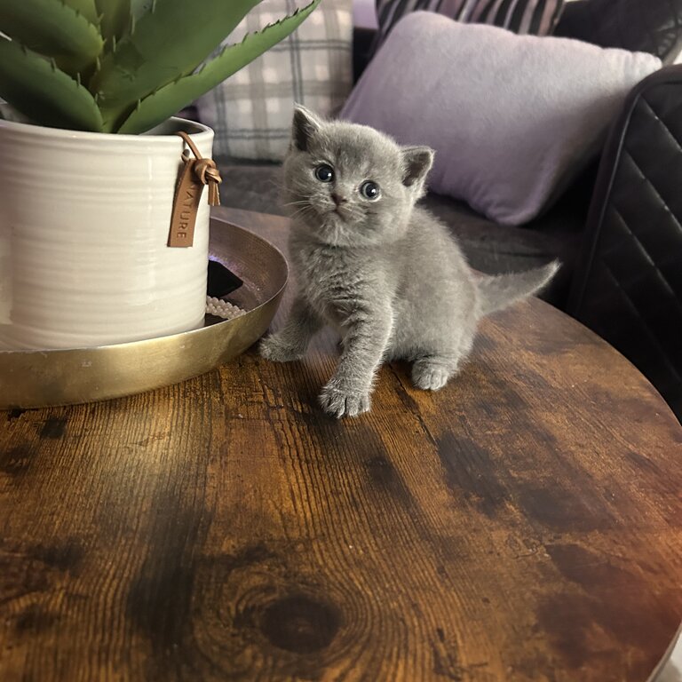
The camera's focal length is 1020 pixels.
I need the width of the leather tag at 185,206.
1.3 cm

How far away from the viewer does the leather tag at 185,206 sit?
53.5 cm

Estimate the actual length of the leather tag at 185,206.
4.6 cm

